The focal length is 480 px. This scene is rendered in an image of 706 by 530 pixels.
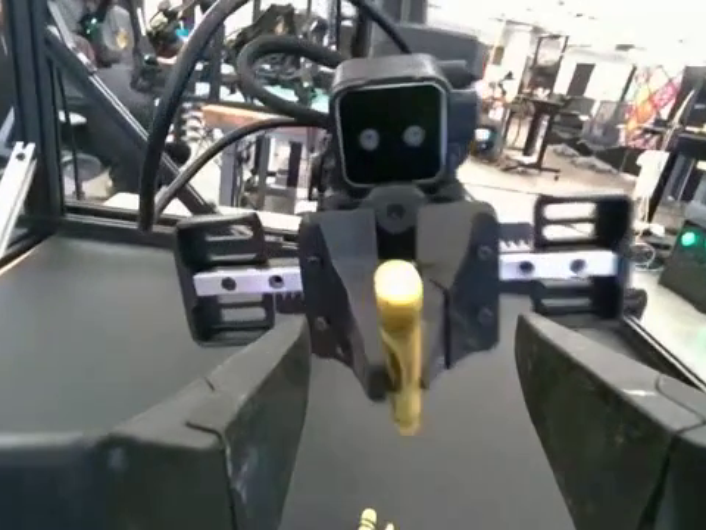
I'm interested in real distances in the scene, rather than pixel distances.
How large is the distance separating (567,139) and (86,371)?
17.273 ft

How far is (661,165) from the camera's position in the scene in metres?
3.540

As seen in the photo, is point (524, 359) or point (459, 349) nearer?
point (524, 359)

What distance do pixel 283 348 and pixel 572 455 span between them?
5.3cm

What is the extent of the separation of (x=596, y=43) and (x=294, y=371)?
5.527 meters

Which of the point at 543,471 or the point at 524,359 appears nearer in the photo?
the point at 524,359

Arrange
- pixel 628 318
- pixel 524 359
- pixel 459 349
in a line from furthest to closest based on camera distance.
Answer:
pixel 628 318, pixel 459 349, pixel 524 359

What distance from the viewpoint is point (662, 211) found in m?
3.642

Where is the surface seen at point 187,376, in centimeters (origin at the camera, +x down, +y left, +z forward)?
(9.0, 13.4, 39.0)

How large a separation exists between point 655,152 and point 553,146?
4.404 ft

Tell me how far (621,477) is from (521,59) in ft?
18.033

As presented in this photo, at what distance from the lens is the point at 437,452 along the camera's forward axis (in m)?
0.352

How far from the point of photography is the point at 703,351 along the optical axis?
2349 mm

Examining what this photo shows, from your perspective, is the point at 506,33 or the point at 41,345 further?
the point at 506,33

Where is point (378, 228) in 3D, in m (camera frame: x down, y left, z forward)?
(-0.014, -0.010, 0.185)

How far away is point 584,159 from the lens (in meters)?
4.804

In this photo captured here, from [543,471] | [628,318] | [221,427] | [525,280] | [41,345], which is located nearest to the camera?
[221,427]

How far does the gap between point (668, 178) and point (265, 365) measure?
4.284m

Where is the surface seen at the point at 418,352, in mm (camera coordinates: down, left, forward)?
(20, -15, 111)

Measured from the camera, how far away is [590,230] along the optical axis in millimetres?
190

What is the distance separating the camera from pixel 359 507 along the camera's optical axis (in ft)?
0.984

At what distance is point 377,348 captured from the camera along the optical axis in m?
0.125

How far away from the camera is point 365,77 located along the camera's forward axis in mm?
180
